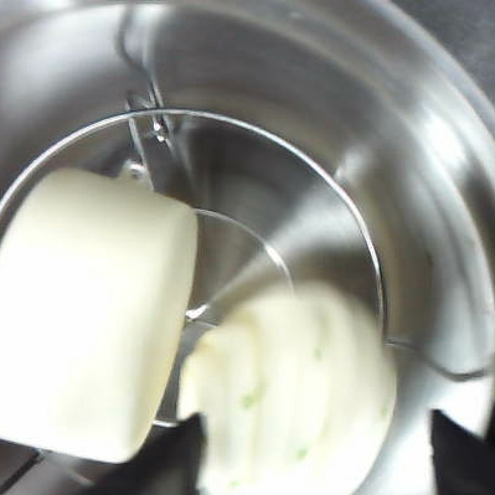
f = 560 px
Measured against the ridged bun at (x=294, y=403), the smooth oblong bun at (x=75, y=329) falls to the left in the image.
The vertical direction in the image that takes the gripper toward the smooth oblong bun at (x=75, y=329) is up.
